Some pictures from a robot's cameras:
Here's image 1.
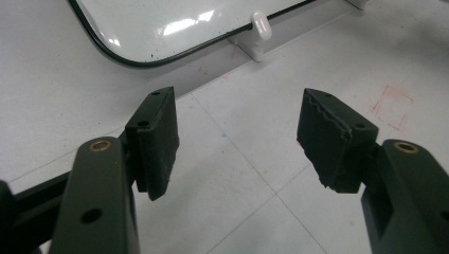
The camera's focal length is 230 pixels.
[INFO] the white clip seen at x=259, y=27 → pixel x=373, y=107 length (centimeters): 11.5
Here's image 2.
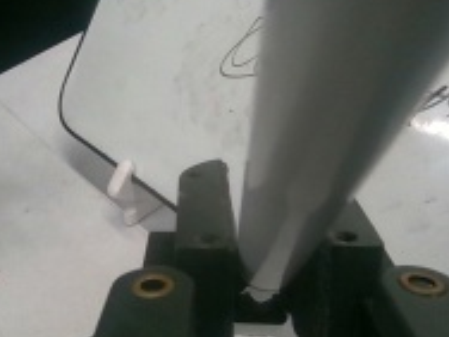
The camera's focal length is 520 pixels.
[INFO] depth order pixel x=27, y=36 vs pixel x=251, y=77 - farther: pixel x=27, y=36
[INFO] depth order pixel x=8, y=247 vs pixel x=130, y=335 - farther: pixel x=8, y=247
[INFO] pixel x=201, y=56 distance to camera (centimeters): 27.8
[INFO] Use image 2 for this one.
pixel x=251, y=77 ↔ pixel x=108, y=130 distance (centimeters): 11.3
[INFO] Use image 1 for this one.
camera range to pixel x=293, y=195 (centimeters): 14.2
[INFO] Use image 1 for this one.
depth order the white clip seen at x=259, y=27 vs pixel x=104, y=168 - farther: white clip seen at x=259, y=27
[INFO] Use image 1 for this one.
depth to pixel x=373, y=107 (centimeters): 19.0
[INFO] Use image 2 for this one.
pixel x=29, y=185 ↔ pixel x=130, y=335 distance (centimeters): 33.3
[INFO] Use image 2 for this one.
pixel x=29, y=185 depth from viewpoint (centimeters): 36.8
